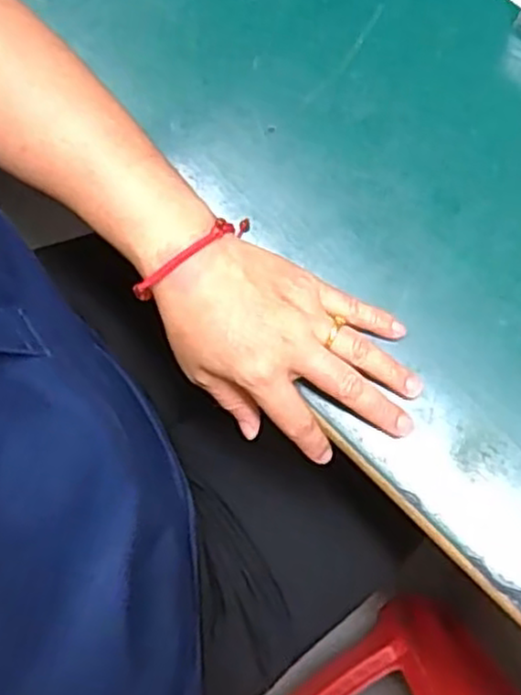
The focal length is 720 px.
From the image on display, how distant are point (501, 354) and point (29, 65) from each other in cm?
31.9

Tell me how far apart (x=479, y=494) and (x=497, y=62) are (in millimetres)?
272

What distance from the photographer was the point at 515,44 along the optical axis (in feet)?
1.44

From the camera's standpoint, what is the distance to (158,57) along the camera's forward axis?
0.46 metres

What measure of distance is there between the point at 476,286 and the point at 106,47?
288mm

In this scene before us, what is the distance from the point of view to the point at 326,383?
1.306ft

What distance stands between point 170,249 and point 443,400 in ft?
0.60

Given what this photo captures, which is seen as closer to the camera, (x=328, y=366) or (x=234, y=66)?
(x=328, y=366)

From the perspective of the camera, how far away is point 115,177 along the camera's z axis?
0.39 m

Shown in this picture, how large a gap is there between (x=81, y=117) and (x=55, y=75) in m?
0.03

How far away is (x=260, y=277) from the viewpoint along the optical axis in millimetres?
400

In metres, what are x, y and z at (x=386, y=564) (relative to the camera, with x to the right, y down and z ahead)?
(0.095, 0.157, 0.559)

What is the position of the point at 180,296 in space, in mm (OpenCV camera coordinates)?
(-43, -29, 395)

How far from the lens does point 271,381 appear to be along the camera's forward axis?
395 mm

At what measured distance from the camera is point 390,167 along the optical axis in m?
0.44

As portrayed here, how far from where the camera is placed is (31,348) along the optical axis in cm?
31.1

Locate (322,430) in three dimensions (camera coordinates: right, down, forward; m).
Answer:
(0.036, 0.045, 0.424)

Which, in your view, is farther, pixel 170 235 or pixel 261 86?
pixel 261 86

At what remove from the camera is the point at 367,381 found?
0.40 meters

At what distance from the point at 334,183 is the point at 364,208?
0.081 feet
